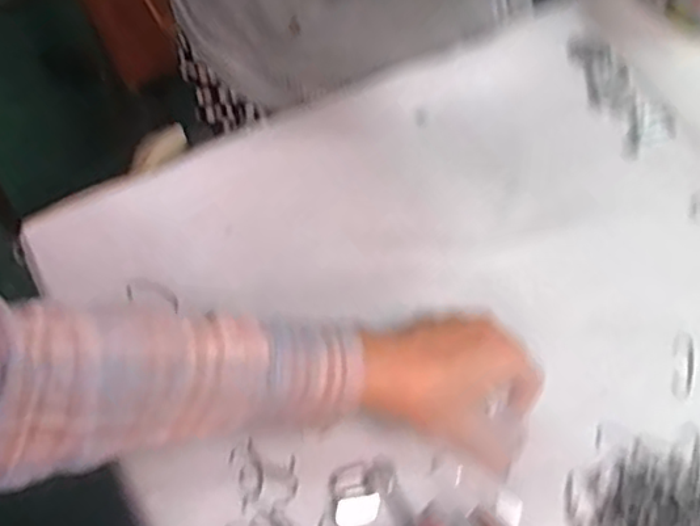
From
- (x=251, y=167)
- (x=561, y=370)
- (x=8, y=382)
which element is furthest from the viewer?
(x=251, y=167)

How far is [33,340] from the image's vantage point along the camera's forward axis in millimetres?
328

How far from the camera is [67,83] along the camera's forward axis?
1.530m

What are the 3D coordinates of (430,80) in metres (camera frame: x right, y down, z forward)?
(0.063, -0.142, 0.612)

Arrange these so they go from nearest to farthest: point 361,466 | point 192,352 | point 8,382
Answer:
point 8,382, point 192,352, point 361,466

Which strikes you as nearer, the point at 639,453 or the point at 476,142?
the point at 639,453

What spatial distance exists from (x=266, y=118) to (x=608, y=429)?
1.072 ft

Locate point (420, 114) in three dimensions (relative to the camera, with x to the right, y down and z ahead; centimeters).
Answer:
(5.3, -11.3, 60.0)

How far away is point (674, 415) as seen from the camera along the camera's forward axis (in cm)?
49.6

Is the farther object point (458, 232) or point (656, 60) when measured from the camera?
point (656, 60)

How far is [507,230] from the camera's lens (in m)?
0.558

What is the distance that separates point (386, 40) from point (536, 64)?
13.5 centimetres

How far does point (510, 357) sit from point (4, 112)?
4.763ft

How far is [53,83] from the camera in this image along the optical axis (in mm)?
1539

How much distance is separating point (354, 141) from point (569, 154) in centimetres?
16.2

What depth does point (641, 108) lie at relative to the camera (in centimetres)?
61.5

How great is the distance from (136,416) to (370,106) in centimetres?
32.9

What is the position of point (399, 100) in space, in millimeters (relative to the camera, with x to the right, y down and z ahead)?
(37, -125, 602)

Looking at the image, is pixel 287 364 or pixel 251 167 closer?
pixel 287 364

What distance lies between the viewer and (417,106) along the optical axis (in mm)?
602

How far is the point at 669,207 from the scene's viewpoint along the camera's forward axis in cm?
57.3

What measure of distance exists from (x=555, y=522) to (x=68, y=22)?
134.8 centimetres

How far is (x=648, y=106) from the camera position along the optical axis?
61.6 centimetres
